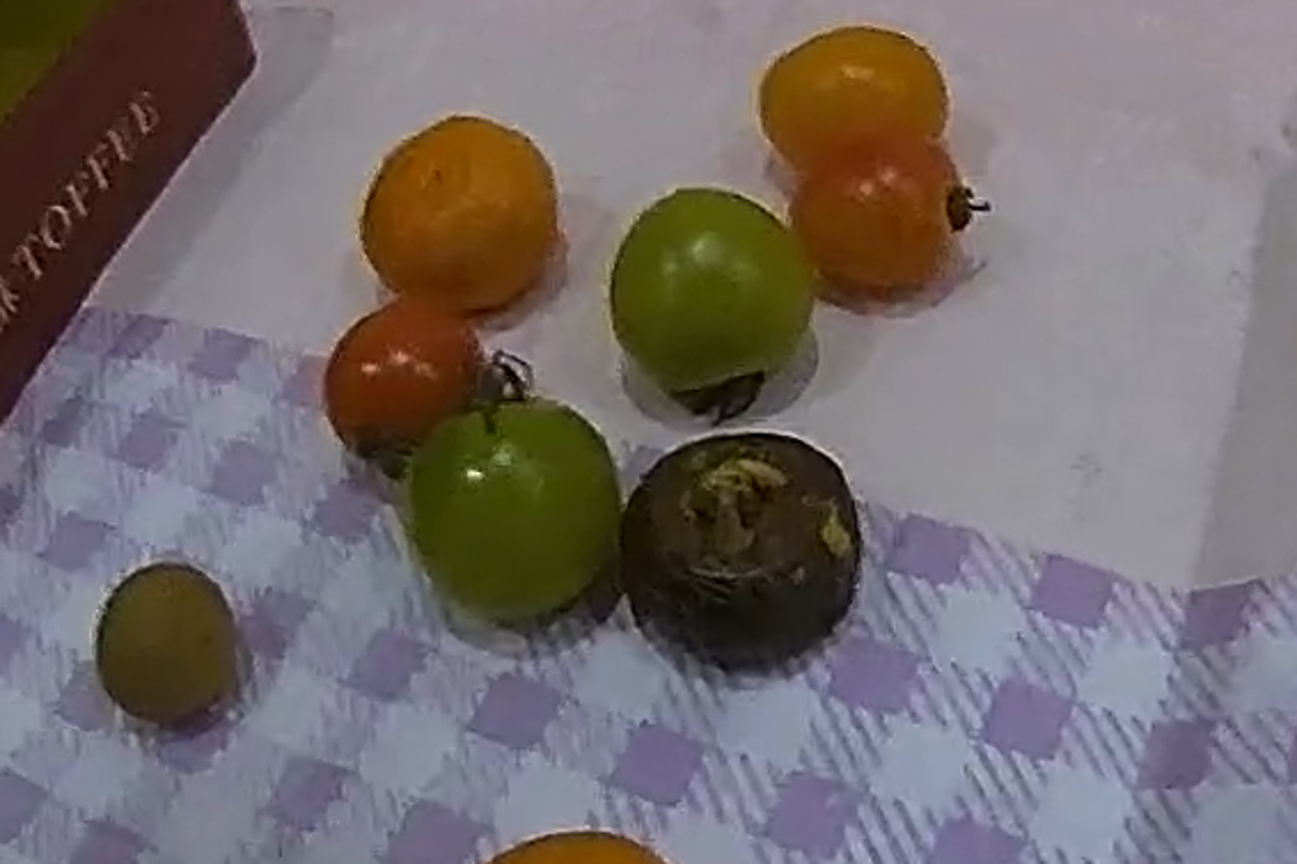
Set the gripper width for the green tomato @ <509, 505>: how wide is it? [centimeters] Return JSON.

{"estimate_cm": 3.5}

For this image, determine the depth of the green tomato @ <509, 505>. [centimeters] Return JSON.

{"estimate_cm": 21.5}

